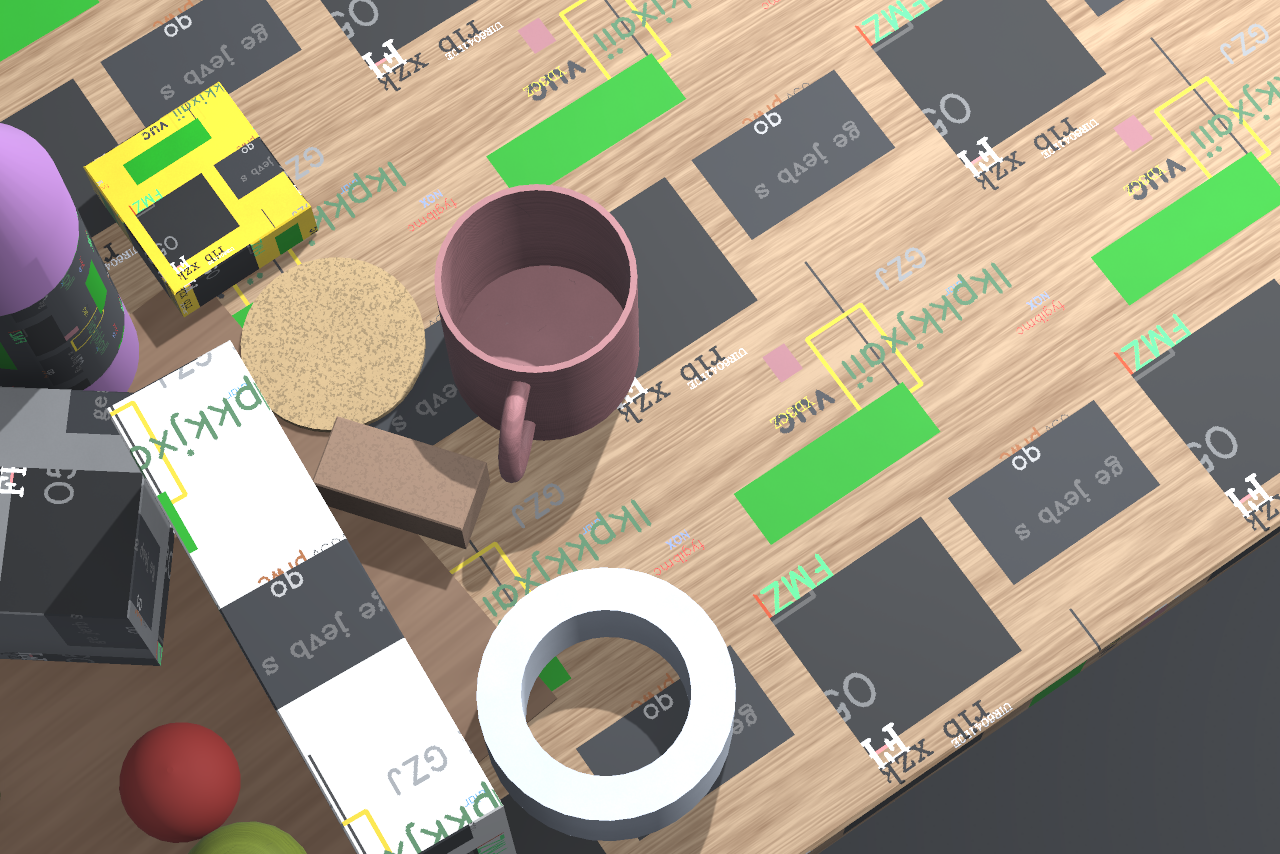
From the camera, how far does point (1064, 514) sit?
53.22 inches

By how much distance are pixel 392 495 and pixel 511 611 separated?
84 mm

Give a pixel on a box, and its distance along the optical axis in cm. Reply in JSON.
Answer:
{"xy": [402, 482], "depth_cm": 132.4}

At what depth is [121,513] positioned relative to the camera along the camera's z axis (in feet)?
4.151

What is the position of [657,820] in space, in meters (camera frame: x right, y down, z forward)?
(0.008, 0.176, 1.280)

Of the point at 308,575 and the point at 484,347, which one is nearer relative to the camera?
the point at 308,575

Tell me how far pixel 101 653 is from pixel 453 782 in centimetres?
25.7

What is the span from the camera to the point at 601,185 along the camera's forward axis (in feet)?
4.622

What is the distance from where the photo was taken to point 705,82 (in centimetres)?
142.6

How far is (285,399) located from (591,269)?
0.523 feet

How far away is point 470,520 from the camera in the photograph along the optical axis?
133.3 cm

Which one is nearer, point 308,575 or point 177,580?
point 308,575

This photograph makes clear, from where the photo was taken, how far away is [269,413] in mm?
1176

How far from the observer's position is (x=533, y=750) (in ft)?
4.156

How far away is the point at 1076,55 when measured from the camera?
4.690ft

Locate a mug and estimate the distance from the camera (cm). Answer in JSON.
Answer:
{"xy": [538, 310], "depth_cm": 138.3}

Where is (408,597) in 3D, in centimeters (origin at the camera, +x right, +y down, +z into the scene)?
(-10.8, 8.0, 134.0)

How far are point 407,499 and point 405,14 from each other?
0.883 ft
